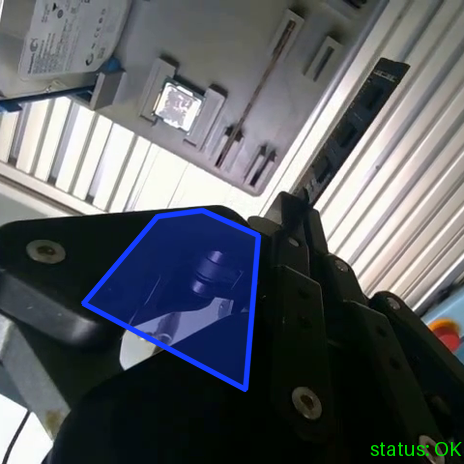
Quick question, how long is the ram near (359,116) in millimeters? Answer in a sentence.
The physical length of the ram near (359,116) comes to roughly 56 mm.

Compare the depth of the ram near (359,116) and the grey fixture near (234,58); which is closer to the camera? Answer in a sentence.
Of the ram near (359,116) and the grey fixture near (234,58), the one in front from the camera's view is the ram.

